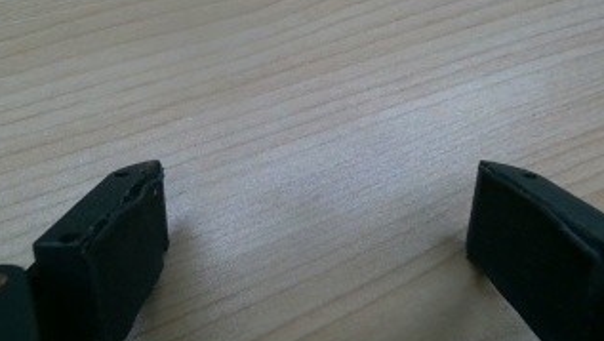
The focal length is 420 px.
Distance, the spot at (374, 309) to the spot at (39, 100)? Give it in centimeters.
11.5 centimeters.
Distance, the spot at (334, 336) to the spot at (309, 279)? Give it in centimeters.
1.4 centimeters.
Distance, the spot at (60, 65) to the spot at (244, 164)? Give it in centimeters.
7.2 centimeters.
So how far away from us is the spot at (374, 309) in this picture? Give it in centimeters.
10.0 centimeters.
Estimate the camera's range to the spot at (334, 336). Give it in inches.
3.8 inches.
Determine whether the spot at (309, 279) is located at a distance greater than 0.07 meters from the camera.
Yes.
